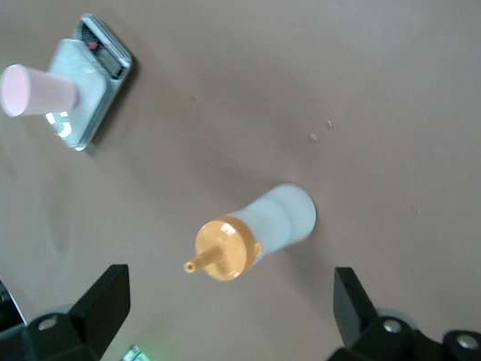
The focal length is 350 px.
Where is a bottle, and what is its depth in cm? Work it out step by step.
Pixel: (232, 242)
Endpoints: (235, 212), (261, 258)
Size in pixels = √((261 − 235)² + (258 − 212)²) = 53 px
Real size ≈ 4.8 cm
Depth = focal length × real size / size in pixels = 350 × 4.8 / 53 = 31.7 cm
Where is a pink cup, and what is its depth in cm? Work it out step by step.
Pixel: (30, 91)
Endpoints: (38, 70), (38, 114)
Size in pixels = 114 − 70 = 44 px
Real size ≈ 6.6 cm
Depth = focal length × real size / size in pixels = 350 × 6.6 / 44 = 52.5 cm
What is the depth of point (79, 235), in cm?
65.3
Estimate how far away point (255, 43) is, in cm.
45.9
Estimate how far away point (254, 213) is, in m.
0.34
